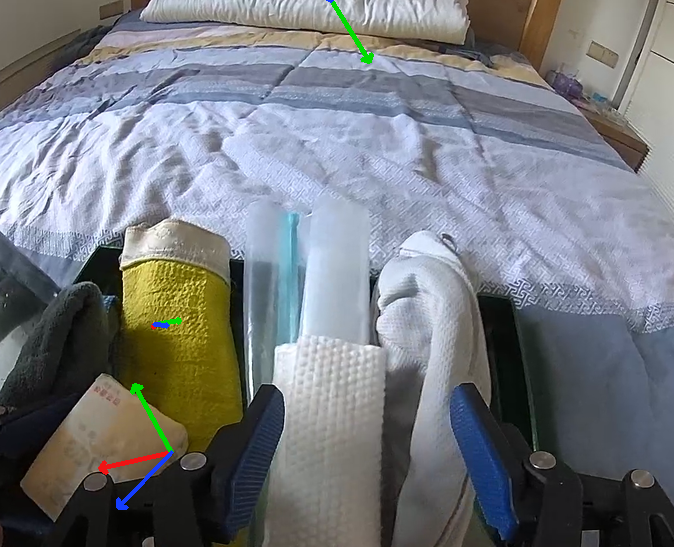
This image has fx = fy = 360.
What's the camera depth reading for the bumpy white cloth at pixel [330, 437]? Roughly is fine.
138 mm
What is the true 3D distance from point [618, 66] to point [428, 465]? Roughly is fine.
1884 mm
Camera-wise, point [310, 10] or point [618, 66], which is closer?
point [310, 10]
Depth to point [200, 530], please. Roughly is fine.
56 mm
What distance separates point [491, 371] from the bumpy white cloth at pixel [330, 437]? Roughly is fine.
122 mm
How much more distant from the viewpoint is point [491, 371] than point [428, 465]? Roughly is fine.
82 mm
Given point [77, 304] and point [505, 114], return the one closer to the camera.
point [77, 304]
